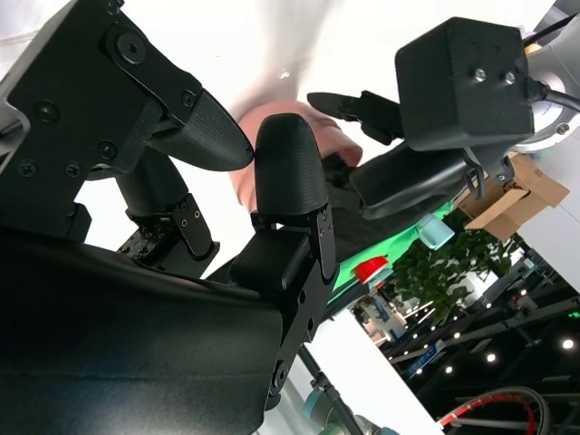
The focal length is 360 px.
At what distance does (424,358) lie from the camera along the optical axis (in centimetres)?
496.0

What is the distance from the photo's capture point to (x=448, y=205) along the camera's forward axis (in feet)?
3.763

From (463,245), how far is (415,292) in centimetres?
68.1

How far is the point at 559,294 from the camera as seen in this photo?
4438 mm

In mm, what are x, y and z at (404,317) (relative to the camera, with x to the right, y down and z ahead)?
(1618, 1413, 5148)

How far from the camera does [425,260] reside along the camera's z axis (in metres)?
3.457

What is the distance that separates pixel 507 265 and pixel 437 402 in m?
2.453

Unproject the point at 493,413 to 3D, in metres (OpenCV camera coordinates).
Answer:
(2.354, 2.274, 4.137)

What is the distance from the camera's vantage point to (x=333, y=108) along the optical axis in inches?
12.59

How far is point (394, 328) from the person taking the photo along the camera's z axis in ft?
17.007

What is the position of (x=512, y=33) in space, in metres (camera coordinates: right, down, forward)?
(0.101, -0.086, 0.162)

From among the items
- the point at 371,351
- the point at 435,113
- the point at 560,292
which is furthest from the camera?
the point at 560,292

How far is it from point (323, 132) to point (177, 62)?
0.439ft

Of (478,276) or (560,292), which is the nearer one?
(478,276)

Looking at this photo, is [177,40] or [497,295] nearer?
[177,40]

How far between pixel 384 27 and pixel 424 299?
137.85 inches

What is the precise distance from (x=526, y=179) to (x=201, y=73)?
2.079 meters

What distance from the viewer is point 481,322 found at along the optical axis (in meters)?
4.853

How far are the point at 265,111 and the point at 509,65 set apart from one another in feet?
0.707

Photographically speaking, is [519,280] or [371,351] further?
[519,280]

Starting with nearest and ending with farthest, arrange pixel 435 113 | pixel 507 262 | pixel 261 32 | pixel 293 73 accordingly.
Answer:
pixel 435 113, pixel 261 32, pixel 293 73, pixel 507 262

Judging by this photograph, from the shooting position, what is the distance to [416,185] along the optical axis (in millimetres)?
252

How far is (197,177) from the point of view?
363 millimetres
